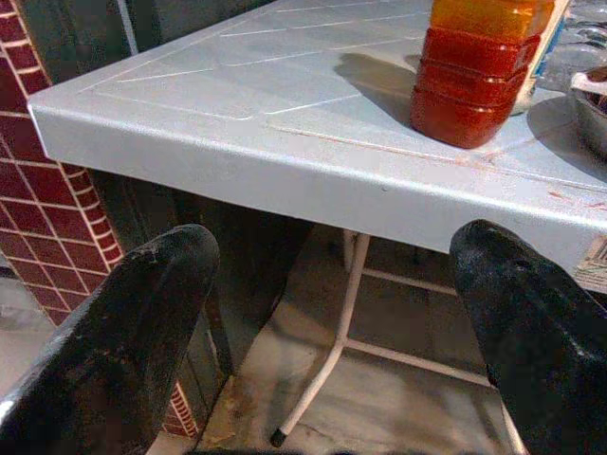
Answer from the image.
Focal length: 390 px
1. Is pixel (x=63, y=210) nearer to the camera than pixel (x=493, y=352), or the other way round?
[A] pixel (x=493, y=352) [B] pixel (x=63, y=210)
A
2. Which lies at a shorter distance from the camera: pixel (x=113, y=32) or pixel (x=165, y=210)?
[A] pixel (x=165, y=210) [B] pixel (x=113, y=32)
B
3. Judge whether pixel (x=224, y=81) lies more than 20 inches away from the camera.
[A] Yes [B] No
B
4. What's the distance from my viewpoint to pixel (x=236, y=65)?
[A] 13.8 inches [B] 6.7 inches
A
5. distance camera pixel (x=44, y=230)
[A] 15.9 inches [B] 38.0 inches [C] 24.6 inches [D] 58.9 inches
A
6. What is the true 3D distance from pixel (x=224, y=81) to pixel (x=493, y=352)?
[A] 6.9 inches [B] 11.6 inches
B
